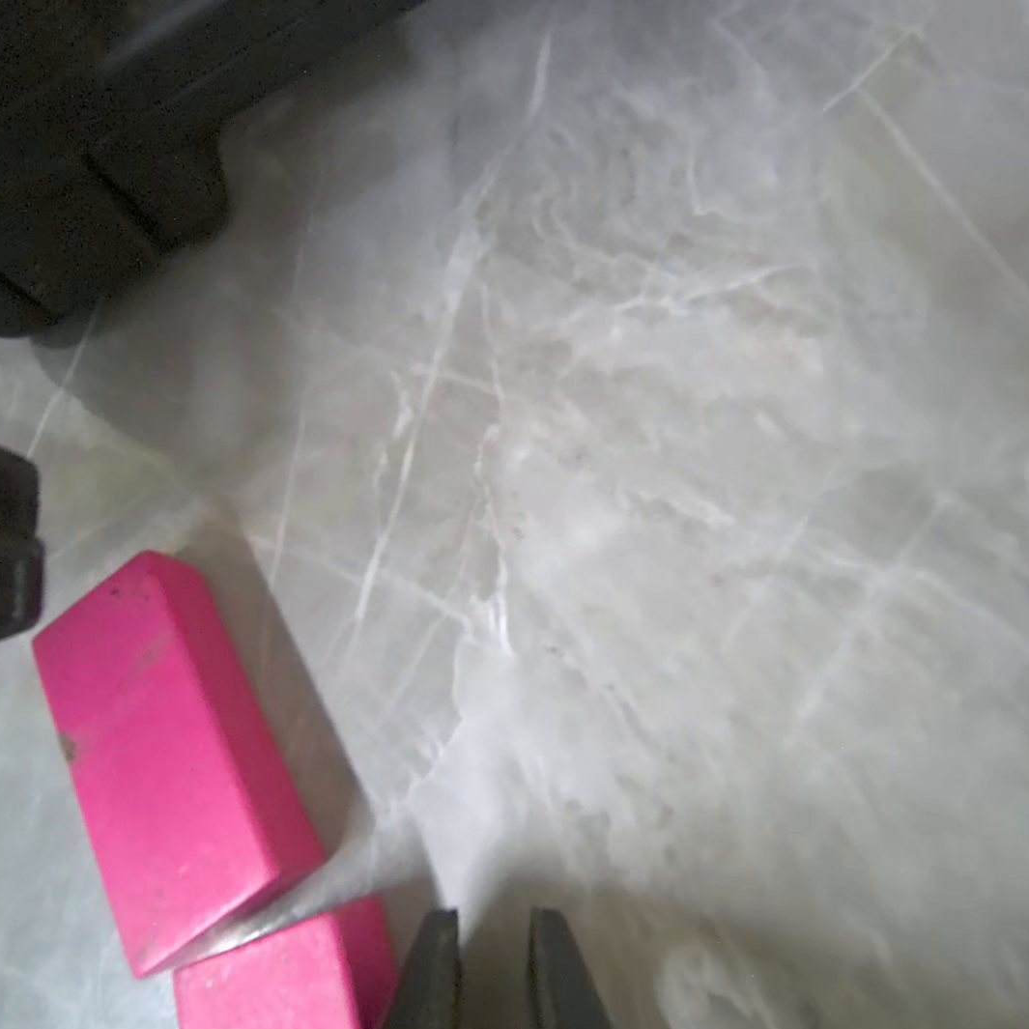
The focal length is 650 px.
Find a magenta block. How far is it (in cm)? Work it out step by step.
Location: (192, 811)
Opposite edges: (89, 592), (229, 914)
Apparent size = √((229 − 89)² + (914 − 592)²) = 351 px
Real size ≈ 5.9 cm
Distance = focal length × real size ÷ apparent size = 650 × 5.9 ÷ 351 = 10.9 cm
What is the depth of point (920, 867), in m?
0.090
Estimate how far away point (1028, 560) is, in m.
0.096
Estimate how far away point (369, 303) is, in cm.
13.8
